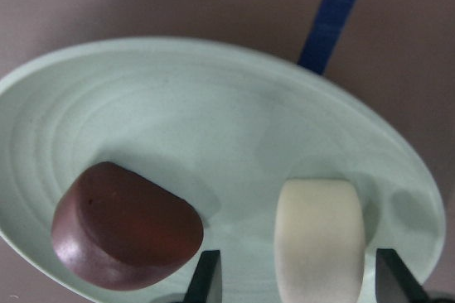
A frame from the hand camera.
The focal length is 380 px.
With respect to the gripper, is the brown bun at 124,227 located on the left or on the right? left
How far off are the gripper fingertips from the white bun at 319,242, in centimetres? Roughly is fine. roughly 2 centimeters
